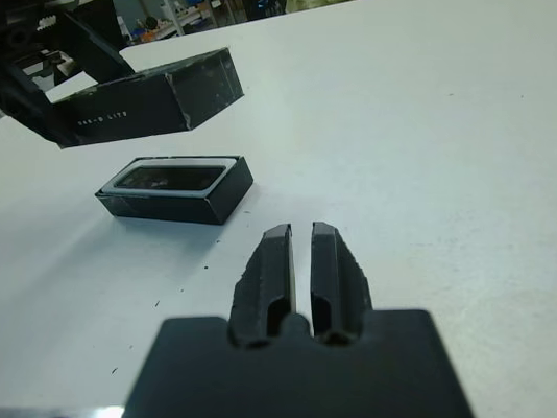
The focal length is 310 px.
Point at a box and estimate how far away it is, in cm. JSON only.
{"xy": [175, 189], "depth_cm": 20.4}
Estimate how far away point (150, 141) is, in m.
0.339
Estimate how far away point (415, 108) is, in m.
0.251
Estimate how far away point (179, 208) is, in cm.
20.5
